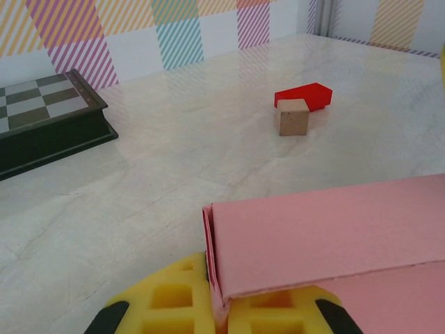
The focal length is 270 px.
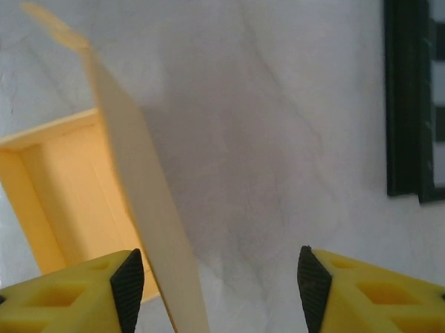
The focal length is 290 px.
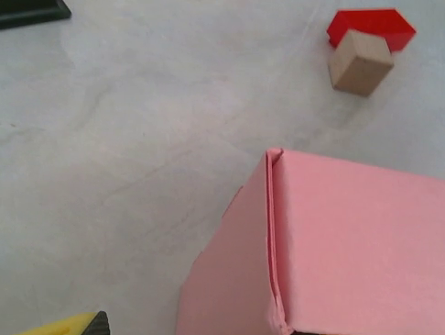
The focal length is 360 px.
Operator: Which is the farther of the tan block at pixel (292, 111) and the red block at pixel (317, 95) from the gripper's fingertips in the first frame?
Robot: the red block
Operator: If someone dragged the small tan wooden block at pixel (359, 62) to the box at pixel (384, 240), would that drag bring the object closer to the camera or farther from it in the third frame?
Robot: closer
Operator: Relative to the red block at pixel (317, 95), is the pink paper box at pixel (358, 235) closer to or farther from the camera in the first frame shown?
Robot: closer
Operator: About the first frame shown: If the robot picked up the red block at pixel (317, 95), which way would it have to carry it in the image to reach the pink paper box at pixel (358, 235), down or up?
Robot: down
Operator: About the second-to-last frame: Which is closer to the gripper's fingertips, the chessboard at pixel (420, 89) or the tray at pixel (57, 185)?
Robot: the tray
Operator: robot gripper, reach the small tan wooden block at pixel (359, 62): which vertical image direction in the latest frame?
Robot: up
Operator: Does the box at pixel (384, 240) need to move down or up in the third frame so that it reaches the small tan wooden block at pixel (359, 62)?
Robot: up
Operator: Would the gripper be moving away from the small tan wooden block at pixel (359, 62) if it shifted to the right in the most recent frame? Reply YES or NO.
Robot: NO
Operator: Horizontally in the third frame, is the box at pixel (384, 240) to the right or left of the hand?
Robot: right
